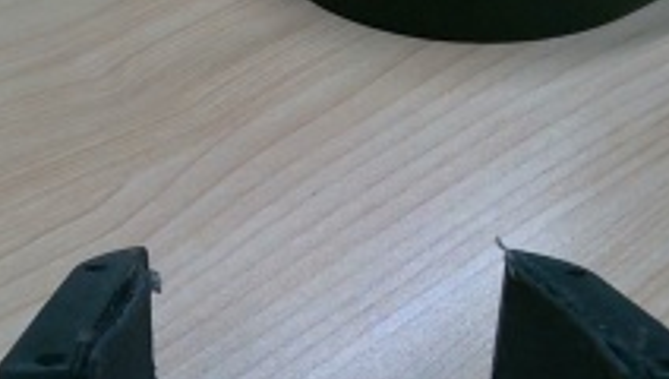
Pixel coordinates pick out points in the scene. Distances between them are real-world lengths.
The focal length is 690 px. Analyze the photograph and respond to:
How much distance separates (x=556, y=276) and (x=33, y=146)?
0.15m

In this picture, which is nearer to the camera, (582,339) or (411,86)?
(582,339)

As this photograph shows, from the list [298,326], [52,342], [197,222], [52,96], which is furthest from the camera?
[52,96]

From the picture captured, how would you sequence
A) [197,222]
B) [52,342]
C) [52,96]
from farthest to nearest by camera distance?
[52,96]
[197,222]
[52,342]

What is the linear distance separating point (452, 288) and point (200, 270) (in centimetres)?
5.9

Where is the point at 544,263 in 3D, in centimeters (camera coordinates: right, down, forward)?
(2.8, 1.0, 9.6)

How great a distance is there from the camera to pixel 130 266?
0.294ft

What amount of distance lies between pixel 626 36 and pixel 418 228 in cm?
10.5

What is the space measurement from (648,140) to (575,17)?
0.05 metres

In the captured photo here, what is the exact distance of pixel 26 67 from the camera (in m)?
0.22

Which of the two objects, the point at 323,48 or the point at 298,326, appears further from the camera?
the point at 323,48

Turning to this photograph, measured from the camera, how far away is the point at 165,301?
6.08 inches

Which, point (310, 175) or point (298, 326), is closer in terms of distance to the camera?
point (298, 326)

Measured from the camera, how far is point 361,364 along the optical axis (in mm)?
144

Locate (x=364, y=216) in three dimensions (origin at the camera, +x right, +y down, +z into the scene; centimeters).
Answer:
(0.7, 0.7, 17.4)

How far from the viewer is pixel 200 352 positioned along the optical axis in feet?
0.48

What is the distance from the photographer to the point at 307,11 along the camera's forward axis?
238 mm

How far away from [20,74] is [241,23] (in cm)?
7.4

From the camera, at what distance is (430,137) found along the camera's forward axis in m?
0.19

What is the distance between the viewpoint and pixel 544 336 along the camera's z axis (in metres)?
0.09

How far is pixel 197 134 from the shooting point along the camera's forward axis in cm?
19.5

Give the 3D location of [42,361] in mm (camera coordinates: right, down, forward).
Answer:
(-30, 18, 67)

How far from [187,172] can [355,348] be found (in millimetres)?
70
